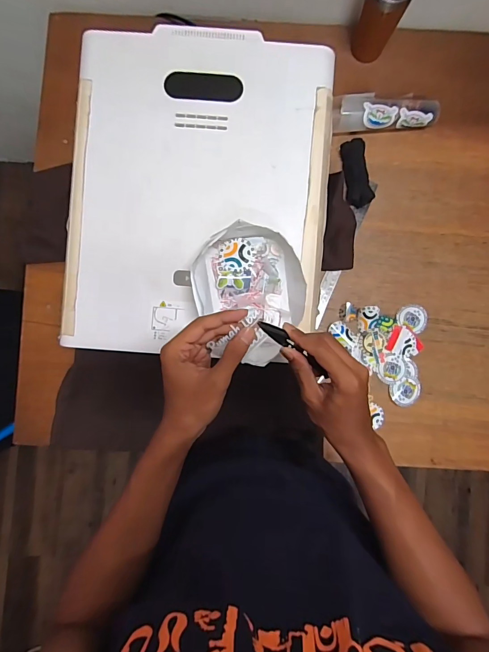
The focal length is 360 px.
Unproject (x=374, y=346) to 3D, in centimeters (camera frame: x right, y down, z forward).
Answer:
(25.9, 4.1, 70.6)

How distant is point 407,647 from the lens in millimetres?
259

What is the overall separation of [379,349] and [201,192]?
0.447 meters

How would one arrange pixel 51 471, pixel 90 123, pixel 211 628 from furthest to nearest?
1. pixel 51 471
2. pixel 90 123
3. pixel 211 628

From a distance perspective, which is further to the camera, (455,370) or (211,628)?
(455,370)

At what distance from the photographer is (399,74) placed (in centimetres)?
76.8

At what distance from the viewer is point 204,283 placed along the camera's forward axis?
20.54 inches

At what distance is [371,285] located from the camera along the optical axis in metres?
0.717

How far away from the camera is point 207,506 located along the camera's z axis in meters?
0.397

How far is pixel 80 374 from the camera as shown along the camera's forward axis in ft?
2.162

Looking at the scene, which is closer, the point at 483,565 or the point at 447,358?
the point at 447,358

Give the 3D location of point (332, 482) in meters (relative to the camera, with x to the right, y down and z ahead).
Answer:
(0.121, 0.214, 0.485)

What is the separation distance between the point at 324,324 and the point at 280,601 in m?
0.500

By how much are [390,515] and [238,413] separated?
0.394 m

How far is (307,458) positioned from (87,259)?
46.4 centimetres

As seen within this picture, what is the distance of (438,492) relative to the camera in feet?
4.880

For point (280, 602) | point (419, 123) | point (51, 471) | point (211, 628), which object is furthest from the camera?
point (51, 471)

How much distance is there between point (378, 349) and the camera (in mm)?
706

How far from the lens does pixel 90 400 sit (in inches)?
26.99

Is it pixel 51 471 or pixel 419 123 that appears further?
pixel 51 471

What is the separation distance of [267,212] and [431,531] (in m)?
0.469

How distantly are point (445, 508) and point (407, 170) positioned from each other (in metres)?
1.419

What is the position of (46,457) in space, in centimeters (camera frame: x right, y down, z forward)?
(-82.2, 54.5, 147.7)
